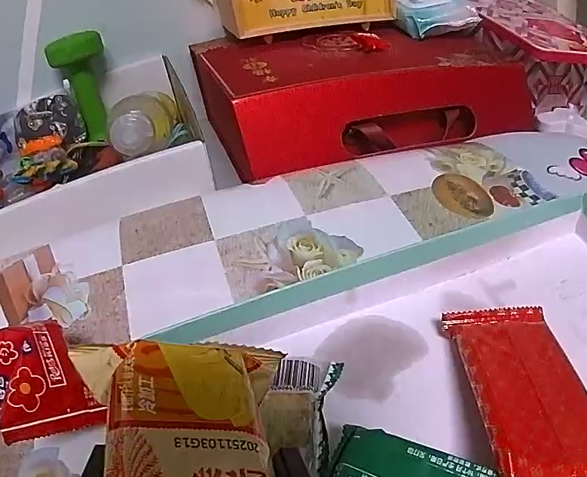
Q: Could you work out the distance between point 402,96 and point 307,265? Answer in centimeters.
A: Straight-line distance, point 402,96 to point 307,265: 23.6 cm.
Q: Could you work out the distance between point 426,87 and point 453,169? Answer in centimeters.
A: Straight-line distance, point 426,87 to point 453,169: 13.0 cm.
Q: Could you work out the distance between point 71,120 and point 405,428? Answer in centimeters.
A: Straight-line distance, point 71,120 to point 405,428: 50.0 cm.
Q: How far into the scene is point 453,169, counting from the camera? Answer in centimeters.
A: In camera coordinates, point 453,169 has a depth of 33.8 cm.
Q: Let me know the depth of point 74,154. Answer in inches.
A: Point 74,154 sits 19.1 in from the camera.
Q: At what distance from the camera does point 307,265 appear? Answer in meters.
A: Point 307,265 appears at a camera distance of 0.274 m.
